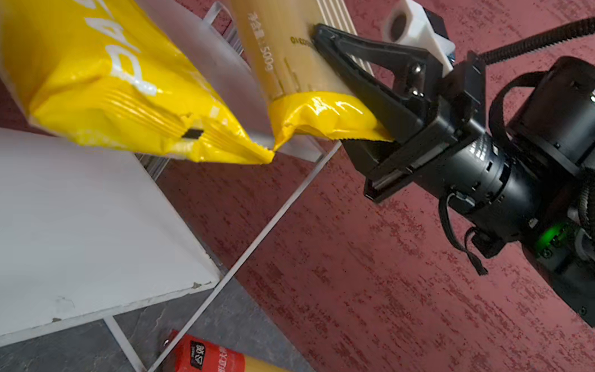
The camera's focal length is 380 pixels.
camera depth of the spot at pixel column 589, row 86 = 0.226 meters
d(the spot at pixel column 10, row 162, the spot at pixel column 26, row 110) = 0.296 meters
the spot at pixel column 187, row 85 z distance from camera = 0.147 meters
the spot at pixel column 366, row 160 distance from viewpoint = 0.255 meters
